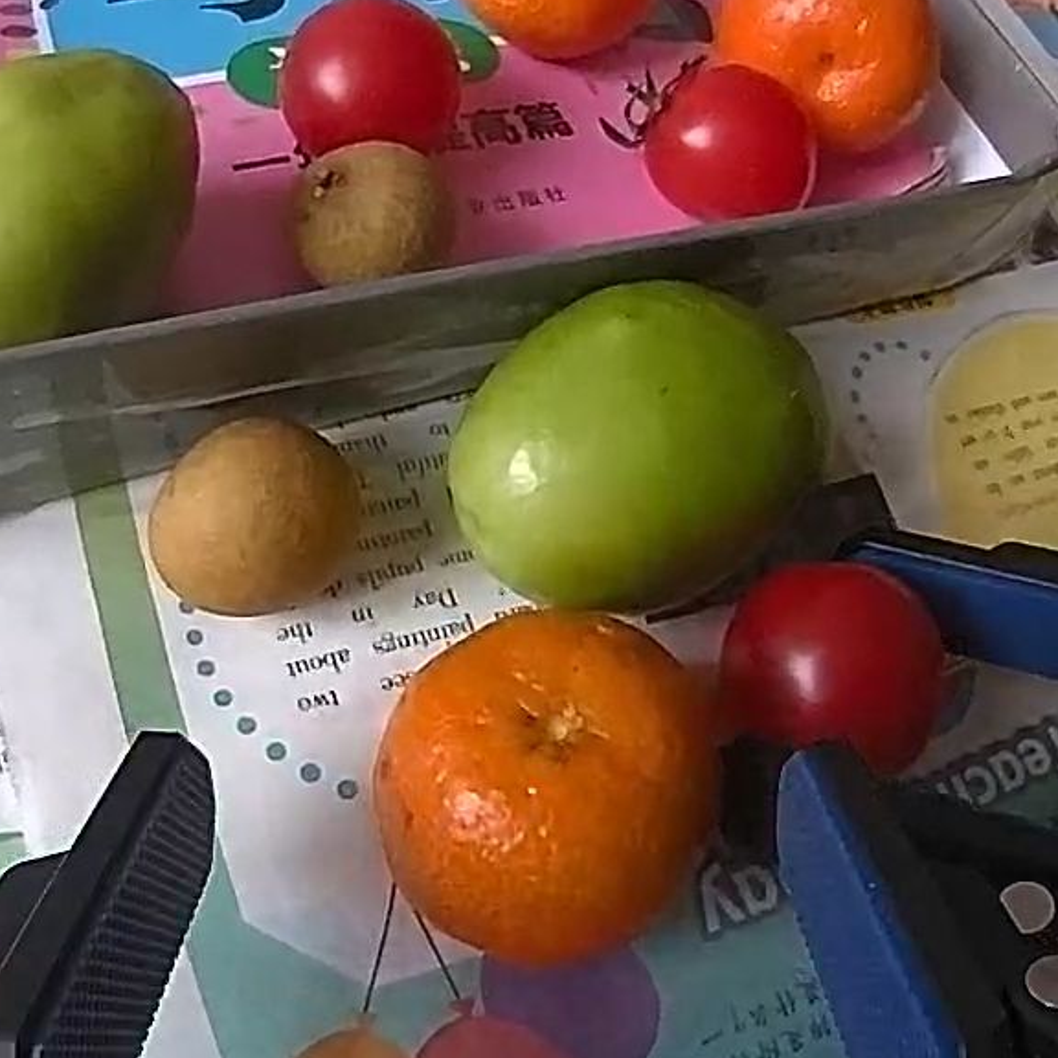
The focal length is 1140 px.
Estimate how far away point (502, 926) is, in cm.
11.5
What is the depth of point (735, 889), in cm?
14.6
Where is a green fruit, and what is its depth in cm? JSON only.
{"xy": [33, 213], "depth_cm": 12.0}
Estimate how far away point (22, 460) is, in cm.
13.7
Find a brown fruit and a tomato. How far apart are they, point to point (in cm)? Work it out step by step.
Brown fruit: at (258, 511), depth ~ 13.5 cm
Tomato: at (829, 652), depth ~ 13.9 cm
Difference in the image plane ~ 7.3 cm
Depth difference = 13.9 - 13.5 = 0.4 cm
Straight-line distance = sqrt(difference in the image plane**2 + depth difference**2) = sqrt(7.3**2 + 0.4**2) = 7.3 cm
